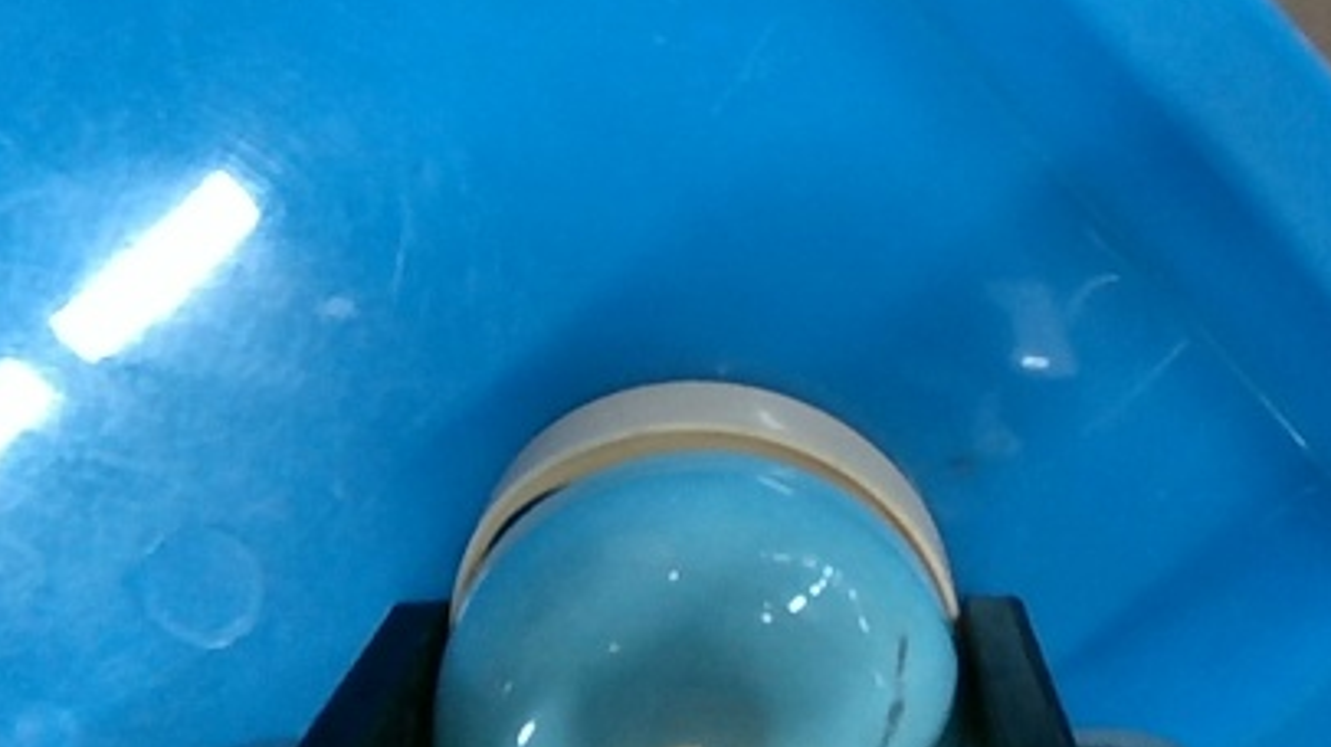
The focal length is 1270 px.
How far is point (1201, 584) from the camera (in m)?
0.160
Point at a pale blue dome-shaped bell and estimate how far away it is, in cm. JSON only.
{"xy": [703, 696], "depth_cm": 11.8}
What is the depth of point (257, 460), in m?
0.156
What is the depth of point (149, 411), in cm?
15.5
